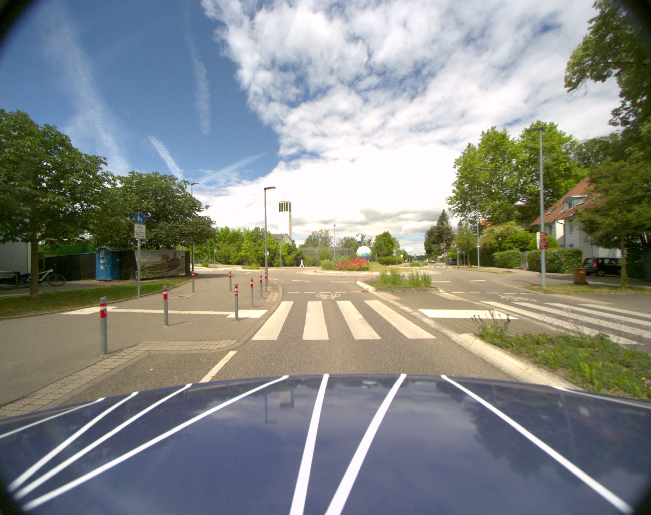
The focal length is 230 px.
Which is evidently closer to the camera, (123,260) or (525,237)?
(123,260)

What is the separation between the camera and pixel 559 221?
2774 cm

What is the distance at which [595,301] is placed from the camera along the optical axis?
8487mm

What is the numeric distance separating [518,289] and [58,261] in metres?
30.2

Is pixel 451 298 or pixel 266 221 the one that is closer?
pixel 451 298

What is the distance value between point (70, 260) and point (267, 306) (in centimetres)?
1858

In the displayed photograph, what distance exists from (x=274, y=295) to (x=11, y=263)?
17.1 m

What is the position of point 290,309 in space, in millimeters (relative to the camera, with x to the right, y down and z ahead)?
(-1190, 1636, 7619)

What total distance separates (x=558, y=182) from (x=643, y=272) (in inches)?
1122

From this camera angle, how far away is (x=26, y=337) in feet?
16.2

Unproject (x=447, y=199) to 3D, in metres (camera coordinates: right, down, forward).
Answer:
(24.24, -12.24, 46.04)

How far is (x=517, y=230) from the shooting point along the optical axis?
108ft

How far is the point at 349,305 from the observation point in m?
7.92

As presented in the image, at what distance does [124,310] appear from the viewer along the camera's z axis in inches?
290

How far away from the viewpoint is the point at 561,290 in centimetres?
1121

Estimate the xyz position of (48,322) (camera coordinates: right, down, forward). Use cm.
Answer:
(-754, 168, 619)

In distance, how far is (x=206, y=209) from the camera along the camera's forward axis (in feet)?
63.5

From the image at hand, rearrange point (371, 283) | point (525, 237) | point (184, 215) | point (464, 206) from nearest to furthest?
point (371, 283) → point (184, 215) → point (525, 237) → point (464, 206)

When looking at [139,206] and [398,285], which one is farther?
[139,206]

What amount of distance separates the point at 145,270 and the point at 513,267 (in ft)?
127

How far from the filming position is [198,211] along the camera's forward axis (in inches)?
728

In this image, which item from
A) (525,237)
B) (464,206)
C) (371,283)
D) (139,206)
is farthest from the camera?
(464,206)

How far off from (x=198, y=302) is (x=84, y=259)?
14237mm
